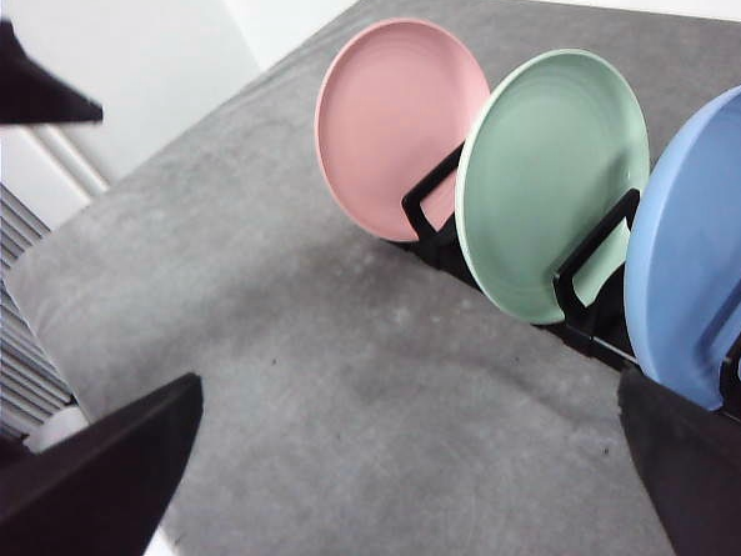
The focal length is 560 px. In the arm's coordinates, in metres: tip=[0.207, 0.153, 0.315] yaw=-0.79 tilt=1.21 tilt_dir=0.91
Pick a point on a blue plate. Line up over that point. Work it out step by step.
Blue plate: pixel (715, 236)
Going straight down, the gripper lands: below the image
Gap right in the image ≈ 0.144 m
Gap up in the image ≈ 0.205 m
Image right, in the arm's axes = (cos(yaw), sin(yaw)) = (cos(-0.79), sin(-0.79)) = (0.704, -0.710)
Image up, in the arm's axes = (-sin(yaw), cos(yaw)) = (0.710, 0.704)
Move = gap right × image right + gap up × image up = 0.144 × (0.704, -0.710) + 0.205 × (0.710, 0.704) = (0.247, 0.042) m
Target = tip + move = (0.207, 0.153) + (0.247, 0.042) = (0.454, 0.195) m
Length of the move = √(0.247² + 0.042²) = 0.251 m
Already lined up (within 0.02 m)? 0.251 ≥ 0.02, so no
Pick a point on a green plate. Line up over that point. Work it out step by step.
Green plate: pixel (556, 149)
Going straight down, the gripper lands: below the image
Gap right in the image ≈ 0.064 m
Gap up in the image ≈ 0.299 m
Image right, in the arm's axes = (cos(yaw), sin(yaw)) = (cos(-0.79), sin(-0.79)) = (0.704, -0.710)
Image up, in the arm's axes = (-sin(yaw), cos(yaw)) = (0.710, 0.704)
Move = gap right × image right + gap up × image up = 0.064 × (0.704, -0.710) + 0.299 × (0.710, 0.704) = (0.257, 0.165) m
Target = tip + move = (0.207, 0.153) + (0.257, 0.165) = (0.464, 0.318) m
Length of the move = √(0.257² + 0.165²) = 0.305 m
Already lined up (within 0.02 m)? 0.305 ≥ 0.02, so no
